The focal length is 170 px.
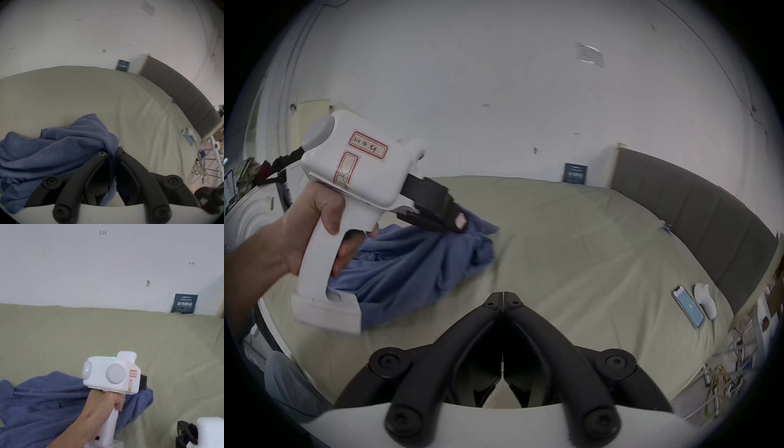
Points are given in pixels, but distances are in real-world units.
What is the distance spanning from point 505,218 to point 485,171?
652 mm

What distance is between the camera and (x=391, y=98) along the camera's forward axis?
2.570 feet

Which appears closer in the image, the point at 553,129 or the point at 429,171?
the point at 553,129

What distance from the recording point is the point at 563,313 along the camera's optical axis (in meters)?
0.27

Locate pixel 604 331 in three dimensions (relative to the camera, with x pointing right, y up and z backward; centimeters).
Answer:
(18.6, -19.9, -22.8)

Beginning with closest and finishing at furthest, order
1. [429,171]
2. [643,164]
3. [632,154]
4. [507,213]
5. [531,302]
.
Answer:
[531,302] < [507,213] < [643,164] < [632,154] < [429,171]

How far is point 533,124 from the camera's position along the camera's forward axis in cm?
93.0

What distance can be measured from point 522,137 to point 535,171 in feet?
0.81

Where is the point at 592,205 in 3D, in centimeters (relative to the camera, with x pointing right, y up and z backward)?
(39.9, 8.4, -67.9)

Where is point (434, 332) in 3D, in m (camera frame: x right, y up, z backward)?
(-0.118, -0.183, -0.227)

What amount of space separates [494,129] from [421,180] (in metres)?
0.96

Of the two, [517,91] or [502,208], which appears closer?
[502,208]

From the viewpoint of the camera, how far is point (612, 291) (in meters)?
0.30

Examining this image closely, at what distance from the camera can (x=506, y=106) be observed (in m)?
0.87

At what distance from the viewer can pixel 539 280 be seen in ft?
1.12

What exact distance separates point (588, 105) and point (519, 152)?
592 mm

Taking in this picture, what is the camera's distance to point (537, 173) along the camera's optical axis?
1.09 m

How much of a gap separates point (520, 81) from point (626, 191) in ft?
3.11

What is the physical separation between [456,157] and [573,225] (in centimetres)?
88.5

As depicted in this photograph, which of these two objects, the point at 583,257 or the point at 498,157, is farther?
the point at 498,157

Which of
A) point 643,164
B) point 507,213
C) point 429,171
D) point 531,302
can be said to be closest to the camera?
point 531,302

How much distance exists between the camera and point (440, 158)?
104.0cm

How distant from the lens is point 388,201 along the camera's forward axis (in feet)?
0.44
